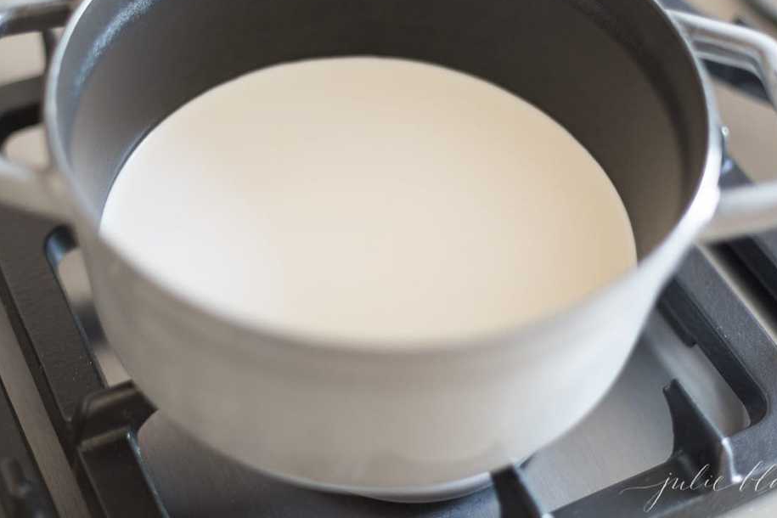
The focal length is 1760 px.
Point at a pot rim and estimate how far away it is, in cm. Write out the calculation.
Position in the image: (389, 349)
Edge pixels: (47, 135), (710, 206)
Size in pixels = √((710 - 47)² + (206 - 135)²) = 667 px
Physical size ≈ 21.4 cm
Distance from the camera = focal length × physical size / size in pixels = 1760 × 21.4 / 667 = 56.5 cm
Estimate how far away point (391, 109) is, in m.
0.76
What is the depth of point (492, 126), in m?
0.75
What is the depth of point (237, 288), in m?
0.69
